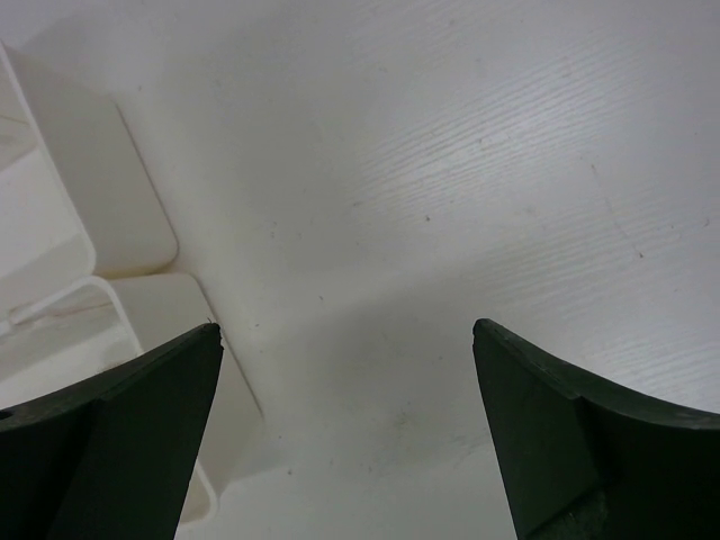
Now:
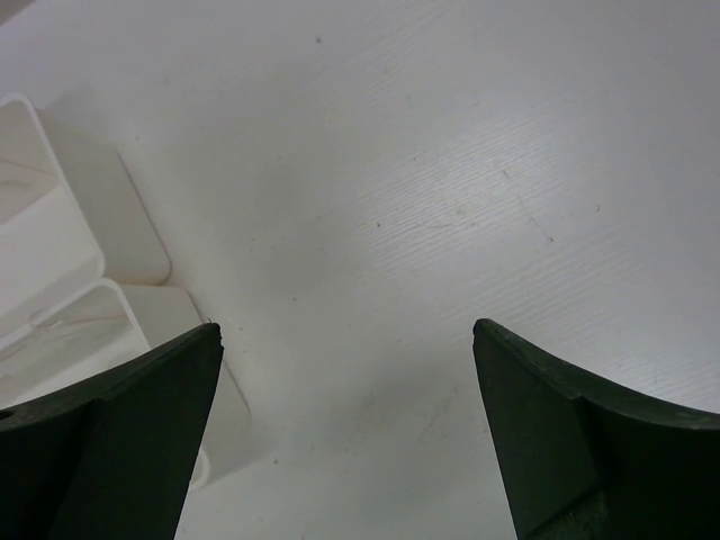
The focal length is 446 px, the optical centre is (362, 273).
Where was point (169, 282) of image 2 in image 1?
[174, 266]
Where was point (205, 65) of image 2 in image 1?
[224, 0]
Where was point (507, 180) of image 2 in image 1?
[595, 177]
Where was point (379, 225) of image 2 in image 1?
[429, 219]
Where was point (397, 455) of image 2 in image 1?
[428, 481]
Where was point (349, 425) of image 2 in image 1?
[375, 444]
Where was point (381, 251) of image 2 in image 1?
[429, 251]
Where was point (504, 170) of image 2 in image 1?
[592, 164]
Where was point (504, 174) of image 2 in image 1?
[591, 169]
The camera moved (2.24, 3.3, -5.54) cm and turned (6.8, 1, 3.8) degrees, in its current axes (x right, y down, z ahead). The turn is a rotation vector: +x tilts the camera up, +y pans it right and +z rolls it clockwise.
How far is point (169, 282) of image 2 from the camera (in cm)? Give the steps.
In image 1: (174, 266)
Lens distortion: small
Corrected for the turn = (174, 266) rotated by (-6.8, -1, -3.8) degrees = (165, 332)
Shift in y = 332 − 282 = 50 px
Pixels from centre = 332 − 273 = 59 px
Depth = (focal length × move down − pixels from centre × move ahead) ÷ shift = (446 × 3.3 − 59 × (-5.54)) ÷ 50 = (1471.8 − (-326.86)) ÷ 50 = 1798.66 ÷ 50 = 36.0 cm
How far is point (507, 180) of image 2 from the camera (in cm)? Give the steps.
In image 1: (595, 177)
Lens distortion: small
Corrected for the turn = (595, 177) rotated by (-6.8, -1, -3.8) degrees = (576, 217)
Shift in x = 576 − 507 = 69 px
Pixels from centre = 576 − 362 = 214 px
Depth = (focal length × move right − pixels from centre × move ahead) ÷ shift = (446 × 2.24 − 214 × (-5.54)) ÷ 69 = (999.04 − (-1185.56)) ÷ 69 = 2184.6 ÷ 69 = 31.7 cm
